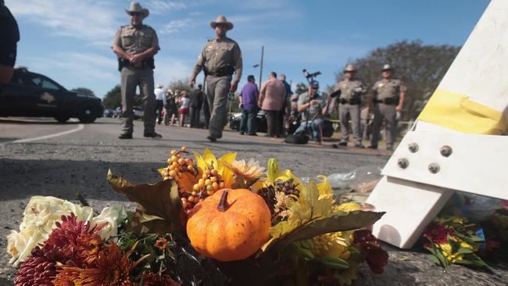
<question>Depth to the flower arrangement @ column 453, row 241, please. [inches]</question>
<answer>29.2in</answer>
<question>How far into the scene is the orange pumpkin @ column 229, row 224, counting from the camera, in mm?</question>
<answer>510mm</answer>
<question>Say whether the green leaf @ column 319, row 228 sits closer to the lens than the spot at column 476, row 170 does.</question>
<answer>yes</answer>
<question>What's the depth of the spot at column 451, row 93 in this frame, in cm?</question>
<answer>75.2cm</answer>
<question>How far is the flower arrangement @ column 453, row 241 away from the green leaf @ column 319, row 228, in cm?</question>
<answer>33.5cm</answer>
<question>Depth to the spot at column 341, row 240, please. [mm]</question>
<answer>585mm</answer>
